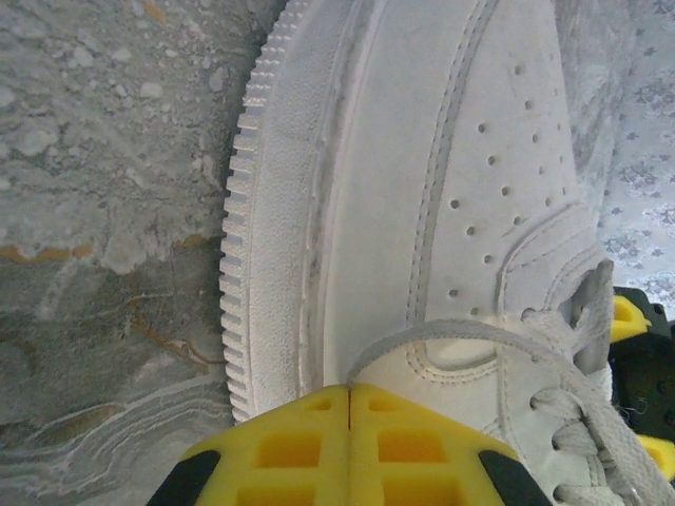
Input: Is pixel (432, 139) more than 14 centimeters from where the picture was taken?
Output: no
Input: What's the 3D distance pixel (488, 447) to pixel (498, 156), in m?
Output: I'd say 0.059 meters.
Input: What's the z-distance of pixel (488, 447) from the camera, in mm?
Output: 64 millimeters from the camera.
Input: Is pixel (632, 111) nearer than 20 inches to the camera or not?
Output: no
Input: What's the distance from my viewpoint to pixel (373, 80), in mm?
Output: It's 83 millimeters away.
